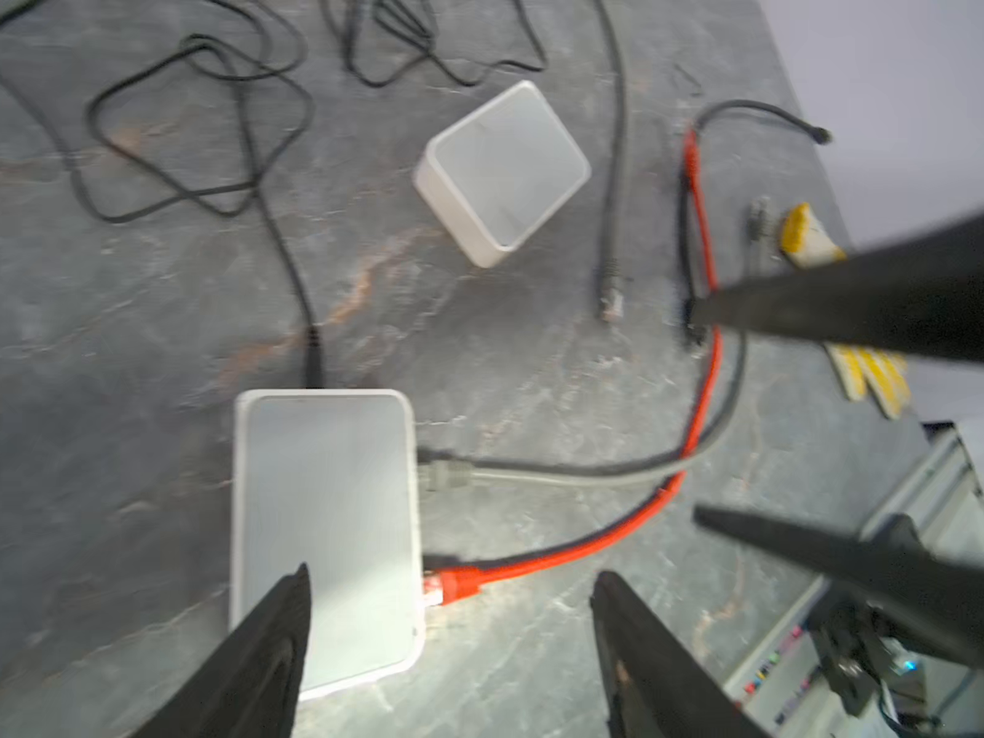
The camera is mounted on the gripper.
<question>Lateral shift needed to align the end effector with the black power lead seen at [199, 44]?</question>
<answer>Best guess: 0.114 metres to the left.</answer>
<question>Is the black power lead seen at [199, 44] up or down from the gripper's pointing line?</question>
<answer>It's up in the gripper's frame.</answer>
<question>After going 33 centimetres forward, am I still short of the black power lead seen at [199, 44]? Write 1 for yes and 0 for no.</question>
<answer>0</answer>
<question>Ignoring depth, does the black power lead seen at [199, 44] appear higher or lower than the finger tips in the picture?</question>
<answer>The black power lead seen at [199, 44] is higher in the picture.</answer>
